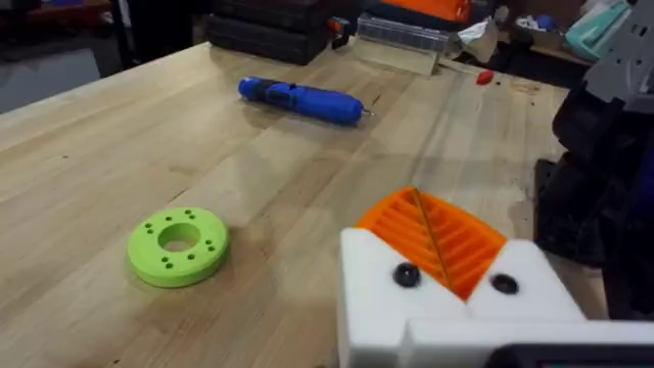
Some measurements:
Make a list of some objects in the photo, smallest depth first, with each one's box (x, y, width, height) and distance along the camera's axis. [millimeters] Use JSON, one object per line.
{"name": "orange plastic case", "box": [357, 187, 150, 114], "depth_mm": 136}
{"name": "green plastic ring", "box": [128, 208, 100, 80], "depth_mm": 321}
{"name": "blue electric screwdriver", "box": [238, 77, 134, 49], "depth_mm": 573}
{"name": "black tool case", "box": [206, 14, 124, 51], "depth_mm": 785}
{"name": "clear plastic box", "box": [358, 13, 99, 39], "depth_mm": 800}
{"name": "red plastic cap", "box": [476, 71, 19, 14], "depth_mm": 810}

